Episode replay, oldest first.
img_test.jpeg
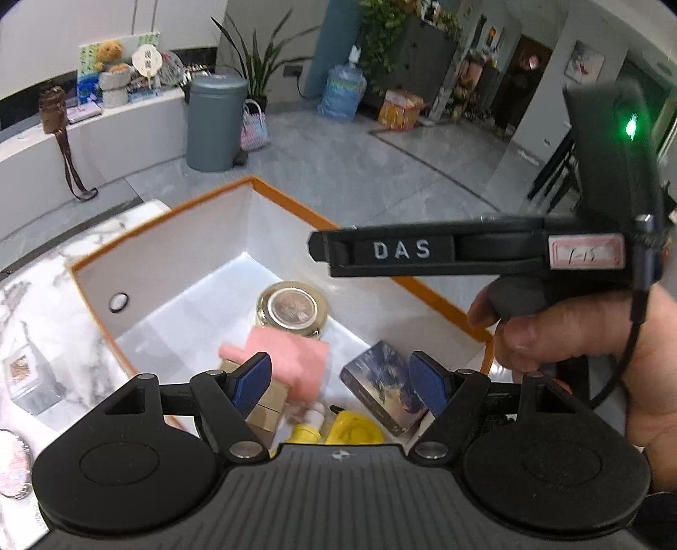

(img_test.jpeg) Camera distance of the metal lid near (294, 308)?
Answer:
It's about 32.5 cm away.
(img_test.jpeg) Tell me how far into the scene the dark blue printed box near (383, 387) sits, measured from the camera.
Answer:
Depth: 29.0 cm.
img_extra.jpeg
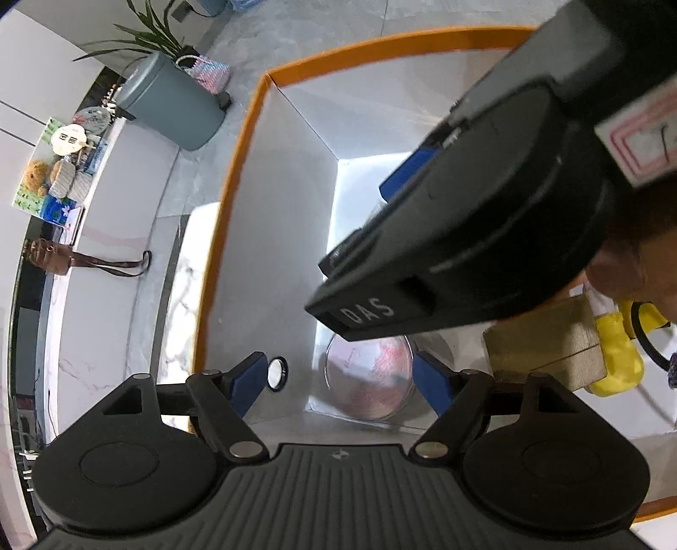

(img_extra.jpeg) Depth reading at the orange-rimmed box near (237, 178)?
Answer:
Somewhere near 15.9 cm.
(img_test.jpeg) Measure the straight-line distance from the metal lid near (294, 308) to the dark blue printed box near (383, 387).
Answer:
12.1 cm or so.
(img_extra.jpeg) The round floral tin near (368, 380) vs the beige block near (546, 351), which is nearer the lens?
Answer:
The beige block, I think.
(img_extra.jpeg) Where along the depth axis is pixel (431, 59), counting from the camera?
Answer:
The depth is 14.4 cm.
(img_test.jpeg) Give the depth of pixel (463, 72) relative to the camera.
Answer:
Roughly 364.0 cm from the viewpoint.
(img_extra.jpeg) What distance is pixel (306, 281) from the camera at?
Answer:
Estimated at 21.2 cm.
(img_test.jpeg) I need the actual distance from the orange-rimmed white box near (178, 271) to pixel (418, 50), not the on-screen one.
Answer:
Best guess: 267.4 cm.
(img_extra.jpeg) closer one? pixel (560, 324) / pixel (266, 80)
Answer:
I'd say pixel (560, 324).
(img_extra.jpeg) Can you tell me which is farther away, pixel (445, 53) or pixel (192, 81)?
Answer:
I'd go with pixel (192, 81).
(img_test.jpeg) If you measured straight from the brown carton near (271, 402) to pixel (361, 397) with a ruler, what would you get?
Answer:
It's about 10.2 cm.
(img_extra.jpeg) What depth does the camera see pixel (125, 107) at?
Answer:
Looks like 77.6 cm.
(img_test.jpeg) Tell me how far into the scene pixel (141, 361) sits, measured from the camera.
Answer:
About 25.8 cm.
